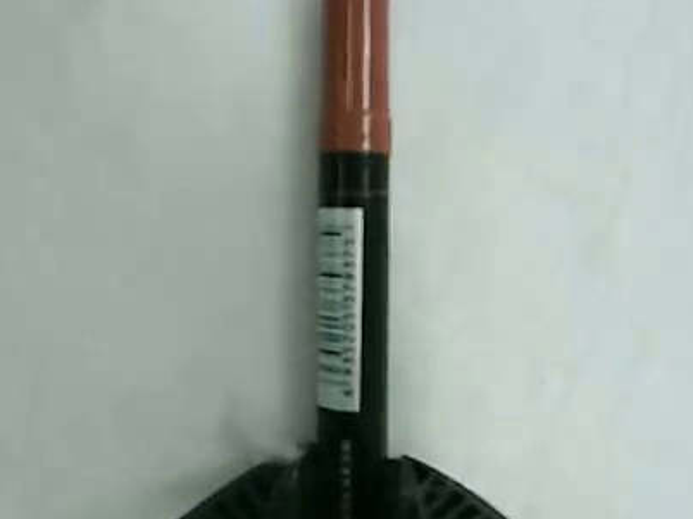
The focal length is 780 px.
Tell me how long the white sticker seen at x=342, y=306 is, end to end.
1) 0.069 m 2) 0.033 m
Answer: 2
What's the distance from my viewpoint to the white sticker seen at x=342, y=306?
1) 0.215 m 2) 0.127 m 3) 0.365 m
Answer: 2
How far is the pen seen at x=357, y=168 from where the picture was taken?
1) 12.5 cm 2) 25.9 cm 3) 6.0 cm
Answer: 1
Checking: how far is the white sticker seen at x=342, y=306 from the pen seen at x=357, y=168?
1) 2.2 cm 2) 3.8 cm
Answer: 1
